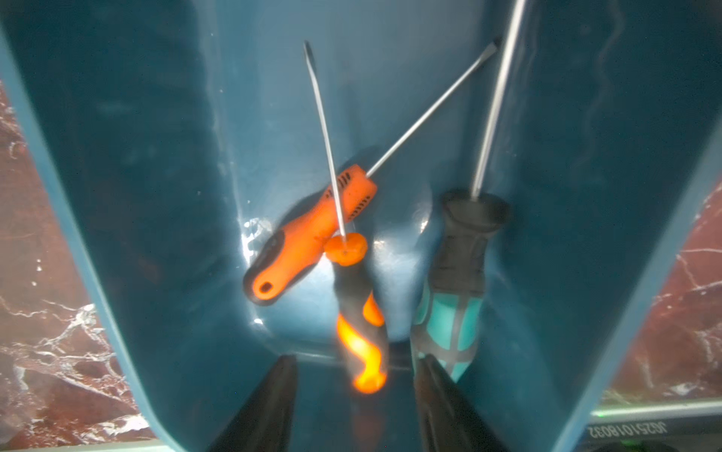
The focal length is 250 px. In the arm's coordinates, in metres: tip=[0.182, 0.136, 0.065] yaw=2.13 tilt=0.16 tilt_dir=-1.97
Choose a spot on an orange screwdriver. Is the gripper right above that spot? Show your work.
Orange screwdriver: pixel (362, 324)
Where the gripper would land: (363, 308)
Offset right in the image ≈ -0.001 m
Offset up in the image ≈ -0.009 m
Image right, in the arm's axes = (cos(yaw), sin(yaw)) = (cos(2.13), sin(2.13)) = (-0.531, 0.848)
Image up, in the arm's axes = (-sin(yaw), cos(yaw)) = (-0.848, -0.531)
Move = offset right * image right + offset up * image up = -0.001 * (-0.531, 0.848) + (-0.009) * (-0.848, -0.531) = (0.008, 0.004) m
New position = tip + move = (0.182, 0.136) + (0.008, 0.004) = (0.190, 0.140) m
Length of the move = sqrt(0.008^2 + 0.004^2) = 0.009 m
Lined up (within 0.02 m)? 0.009 < 0.02, so yes
